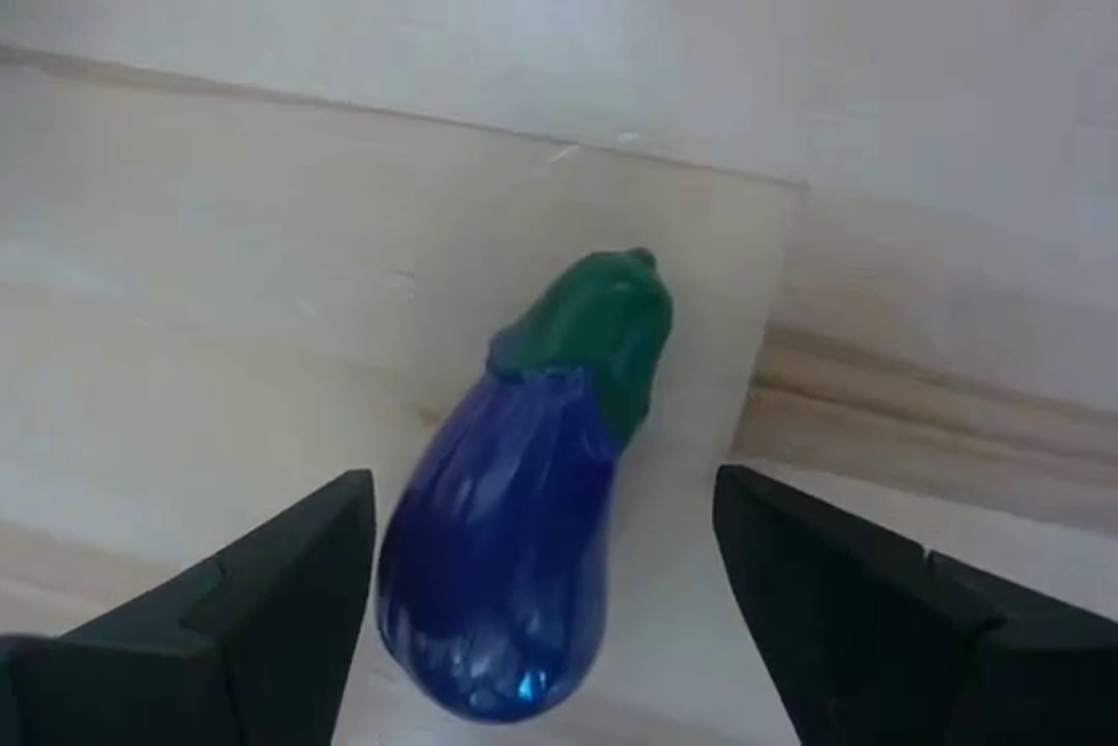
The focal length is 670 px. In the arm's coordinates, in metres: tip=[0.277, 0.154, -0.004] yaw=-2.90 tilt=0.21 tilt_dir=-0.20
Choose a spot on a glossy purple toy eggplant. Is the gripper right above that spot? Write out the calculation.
Glossy purple toy eggplant: pixel (491, 558)
Where the gripper would land: (547, 492)
Error right in the picture ≈ -0.006 m
Error up in the picture ≈ -0.002 m
Picture right, in the arm's axes = (cos(yaw), sin(yaw)) = (cos(-2.90), sin(-2.90)) = (-0.971, -0.239)
Picture up, in the arm's axes = (-sin(yaw), cos(yaw)) = (0.239, -0.971)
Move = error right × picture right + error up × picture up = -0.006 × (-0.971, -0.239) + (-0.002) × (0.239, -0.971) = (0.005, 0.003) m
Goal = tip + move = (0.277, 0.154) + (0.005, 0.003) = (0.282, 0.157) m
Length of the move = √(0.005² + 0.003²) = 0.006 m
Lined up (within 0.02 m)? 0.006 < 0.02, so yes
